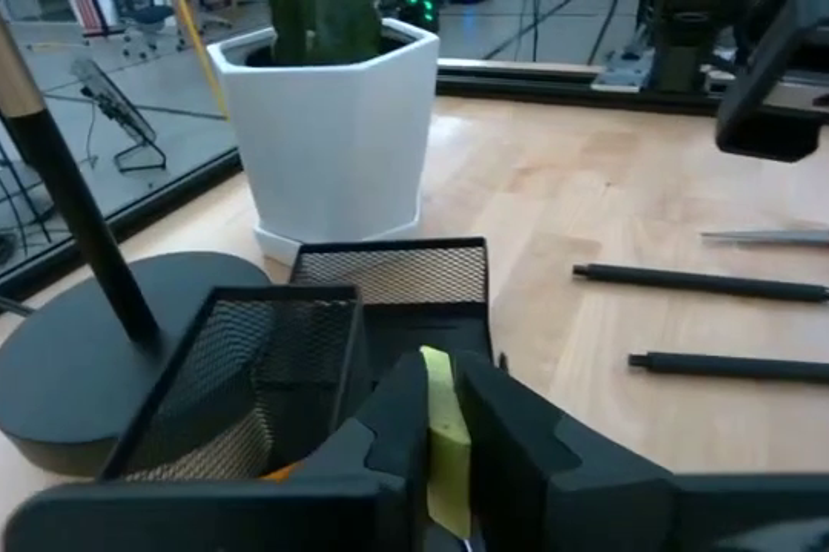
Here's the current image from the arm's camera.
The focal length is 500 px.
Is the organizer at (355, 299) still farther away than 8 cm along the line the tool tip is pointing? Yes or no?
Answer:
no
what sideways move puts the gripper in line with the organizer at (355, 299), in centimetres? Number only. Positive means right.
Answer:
-2.2
